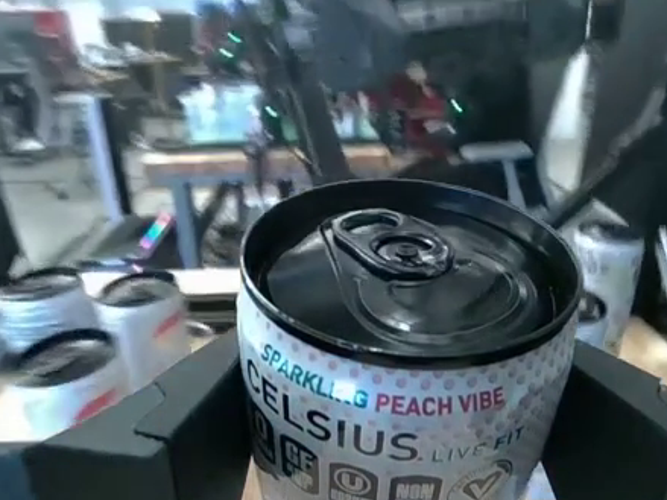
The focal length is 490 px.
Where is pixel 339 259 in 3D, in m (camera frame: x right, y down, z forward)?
(0.001, 0.002, 0.084)

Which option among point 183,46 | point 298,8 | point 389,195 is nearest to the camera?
point 389,195

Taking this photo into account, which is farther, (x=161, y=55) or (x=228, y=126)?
(x=161, y=55)

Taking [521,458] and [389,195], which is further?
[389,195]

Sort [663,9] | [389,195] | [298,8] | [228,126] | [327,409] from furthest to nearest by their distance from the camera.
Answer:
[228,126] → [663,9] → [298,8] → [389,195] → [327,409]

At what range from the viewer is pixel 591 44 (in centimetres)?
26.1

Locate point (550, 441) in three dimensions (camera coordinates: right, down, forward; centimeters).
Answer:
(3.9, 3.5, 8.6)

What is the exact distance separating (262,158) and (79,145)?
3215 mm

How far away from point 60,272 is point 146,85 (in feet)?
12.455

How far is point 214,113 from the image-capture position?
6.193 ft

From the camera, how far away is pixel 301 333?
6.5 cm

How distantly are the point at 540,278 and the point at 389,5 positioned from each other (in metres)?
0.208

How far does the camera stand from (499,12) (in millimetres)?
255

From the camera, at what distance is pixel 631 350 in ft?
1.697

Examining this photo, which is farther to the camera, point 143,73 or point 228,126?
point 143,73

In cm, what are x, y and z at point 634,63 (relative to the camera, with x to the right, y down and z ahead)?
(32.4, -20.1, 51.7)

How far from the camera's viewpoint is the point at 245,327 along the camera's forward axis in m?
0.076

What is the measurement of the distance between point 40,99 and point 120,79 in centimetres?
80.8

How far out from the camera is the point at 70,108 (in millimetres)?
4041

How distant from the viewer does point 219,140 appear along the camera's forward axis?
1.794 meters

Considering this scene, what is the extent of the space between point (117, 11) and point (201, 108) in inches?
96.53

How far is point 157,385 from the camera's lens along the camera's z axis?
0.243 feet

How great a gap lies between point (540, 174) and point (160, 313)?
194.7cm
